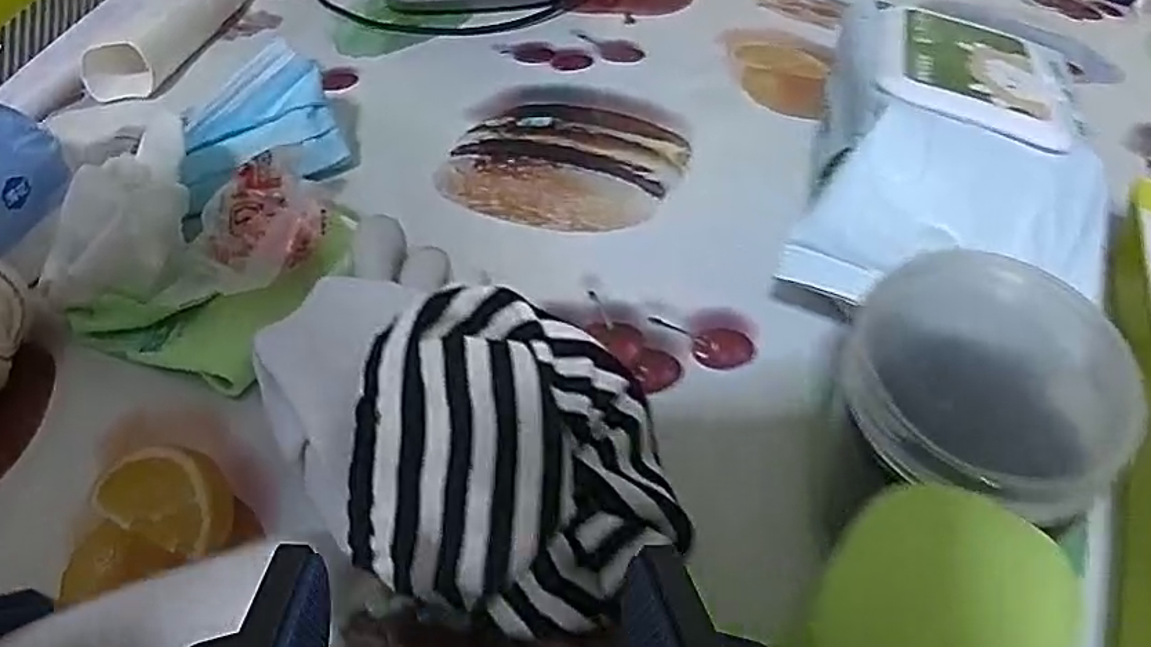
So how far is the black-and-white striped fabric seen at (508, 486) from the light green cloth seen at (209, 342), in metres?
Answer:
about 0.130 m
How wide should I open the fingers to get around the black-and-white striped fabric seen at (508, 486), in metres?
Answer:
about 0.081 m
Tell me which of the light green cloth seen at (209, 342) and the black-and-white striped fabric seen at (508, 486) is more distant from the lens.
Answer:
the light green cloth
